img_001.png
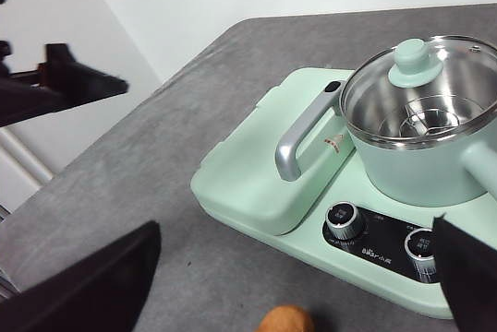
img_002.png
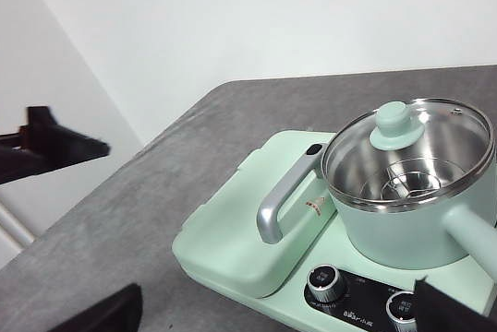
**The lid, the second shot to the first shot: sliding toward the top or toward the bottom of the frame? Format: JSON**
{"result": "toward the top"}

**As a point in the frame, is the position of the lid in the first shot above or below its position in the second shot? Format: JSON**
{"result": "above"}

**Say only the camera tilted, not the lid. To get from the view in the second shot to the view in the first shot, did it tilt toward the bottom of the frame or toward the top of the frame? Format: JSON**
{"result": "toward the bottom of the frame"}

